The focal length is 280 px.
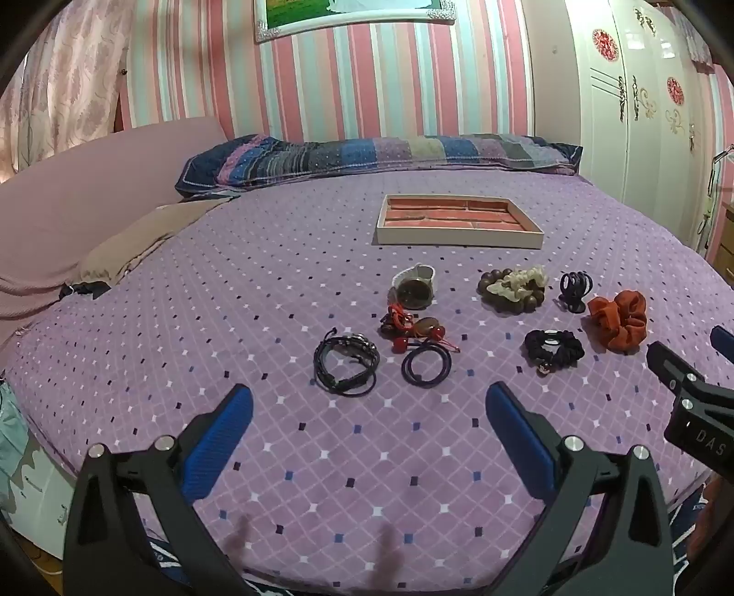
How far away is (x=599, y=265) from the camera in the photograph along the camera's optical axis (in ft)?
1.29

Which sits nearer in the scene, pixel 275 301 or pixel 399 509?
pixel 399 509

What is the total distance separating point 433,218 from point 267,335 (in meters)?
0.46

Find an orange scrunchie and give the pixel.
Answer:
(619, 321)

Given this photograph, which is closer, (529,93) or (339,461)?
(339,461)

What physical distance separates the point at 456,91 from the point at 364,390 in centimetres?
198.1

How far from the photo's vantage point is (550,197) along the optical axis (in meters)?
0.76

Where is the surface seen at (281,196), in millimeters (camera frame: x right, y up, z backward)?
(-332, 403, -1006)

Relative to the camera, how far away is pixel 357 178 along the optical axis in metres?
1.11

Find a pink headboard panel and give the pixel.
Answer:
(92, 184)

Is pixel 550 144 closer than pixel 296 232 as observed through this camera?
No

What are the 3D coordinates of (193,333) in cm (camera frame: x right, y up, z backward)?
(-24.4, -4.7, -34.2)

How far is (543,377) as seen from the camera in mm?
237

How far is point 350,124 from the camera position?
64.46 inches

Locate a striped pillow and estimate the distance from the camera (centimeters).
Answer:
(380, 156), 118.5 centimeters

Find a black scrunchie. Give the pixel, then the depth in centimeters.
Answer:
(552, 349), 26.2 centimeters

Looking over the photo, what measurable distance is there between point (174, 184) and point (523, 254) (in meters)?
1.64

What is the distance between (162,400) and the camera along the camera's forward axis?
254 millimetres

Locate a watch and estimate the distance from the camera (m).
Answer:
(412, 287), 0.343 m

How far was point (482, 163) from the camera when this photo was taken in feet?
3.79

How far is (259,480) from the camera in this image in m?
0.19

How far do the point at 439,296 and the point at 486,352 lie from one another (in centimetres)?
11.5

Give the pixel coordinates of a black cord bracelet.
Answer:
(344, 365)
